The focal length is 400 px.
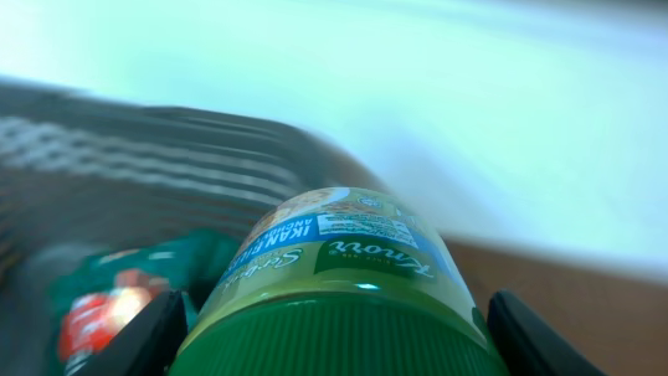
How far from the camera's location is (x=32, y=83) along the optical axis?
1.779 ft

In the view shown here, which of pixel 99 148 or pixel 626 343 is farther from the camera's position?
pixel 626 343

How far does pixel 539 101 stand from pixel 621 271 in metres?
0.35

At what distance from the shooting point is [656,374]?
0.52 meters

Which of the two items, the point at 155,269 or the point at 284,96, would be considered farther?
the point at 284,96

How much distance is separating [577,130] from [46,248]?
0.67 m

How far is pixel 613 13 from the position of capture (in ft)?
1.22

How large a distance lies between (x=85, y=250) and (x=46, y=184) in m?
0.11

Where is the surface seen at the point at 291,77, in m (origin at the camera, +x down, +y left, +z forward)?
(-0.133, 0.051, 0.482)

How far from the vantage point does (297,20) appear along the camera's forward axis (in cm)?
42.7

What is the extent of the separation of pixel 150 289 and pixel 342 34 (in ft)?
1.11

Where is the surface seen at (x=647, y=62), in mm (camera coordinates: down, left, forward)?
(-130, -326, 403)

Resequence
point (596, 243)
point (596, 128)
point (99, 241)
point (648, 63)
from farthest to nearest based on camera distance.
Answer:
point (596, 243) → point (99, 241) → point (596, 128) → point (648, 63)

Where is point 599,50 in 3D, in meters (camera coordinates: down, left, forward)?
(-0.142, -0.273, 0.402)

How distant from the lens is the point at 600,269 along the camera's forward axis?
24.31 inches

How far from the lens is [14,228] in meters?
0.47

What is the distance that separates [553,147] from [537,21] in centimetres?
17.4

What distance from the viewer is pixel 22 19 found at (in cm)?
46.9

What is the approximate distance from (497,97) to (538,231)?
270mm

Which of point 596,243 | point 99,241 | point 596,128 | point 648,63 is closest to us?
point 648,63

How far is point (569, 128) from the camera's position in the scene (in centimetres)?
47.5

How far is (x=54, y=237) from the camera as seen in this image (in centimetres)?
50.5

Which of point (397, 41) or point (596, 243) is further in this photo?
point (596, 243)
